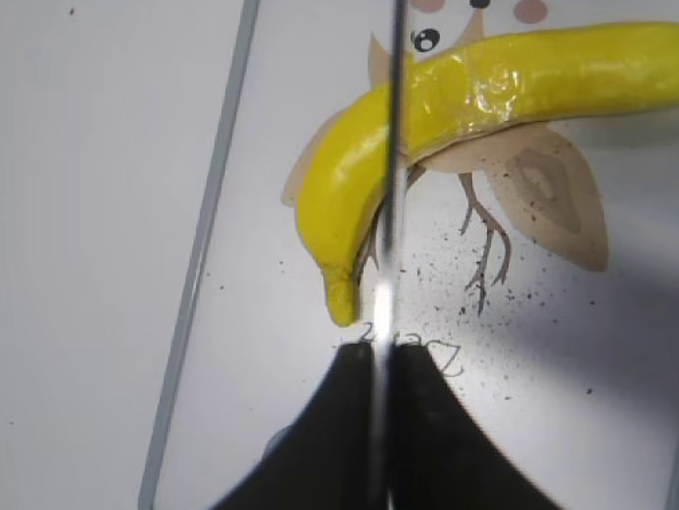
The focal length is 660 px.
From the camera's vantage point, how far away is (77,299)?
0.336 metres

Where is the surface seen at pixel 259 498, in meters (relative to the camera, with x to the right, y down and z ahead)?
(-0.009, 0.026, 0.074)

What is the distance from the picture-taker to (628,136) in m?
0.250

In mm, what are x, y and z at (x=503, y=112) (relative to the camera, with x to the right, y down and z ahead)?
(61, -53, 238)

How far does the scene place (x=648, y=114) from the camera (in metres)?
0.248

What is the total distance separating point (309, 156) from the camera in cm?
29.2

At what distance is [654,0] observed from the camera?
24.8cm

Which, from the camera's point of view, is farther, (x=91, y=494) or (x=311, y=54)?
(x=91, y=494)

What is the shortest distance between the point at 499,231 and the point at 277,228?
0.322 ft

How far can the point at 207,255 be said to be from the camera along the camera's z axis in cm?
30.7

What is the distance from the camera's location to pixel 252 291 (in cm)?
30.0

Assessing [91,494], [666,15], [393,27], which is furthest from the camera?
[91,494]

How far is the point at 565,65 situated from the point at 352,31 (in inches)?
3.89

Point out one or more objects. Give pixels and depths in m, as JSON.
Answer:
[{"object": "banana", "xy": [502, 79], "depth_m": 0.235}, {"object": "knife", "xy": [393, 120], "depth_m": 0.250}]

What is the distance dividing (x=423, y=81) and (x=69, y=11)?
0.201 metres

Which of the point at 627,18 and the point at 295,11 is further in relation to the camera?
the point at 295,11

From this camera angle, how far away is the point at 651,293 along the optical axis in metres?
0.248

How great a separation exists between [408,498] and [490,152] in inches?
7.77
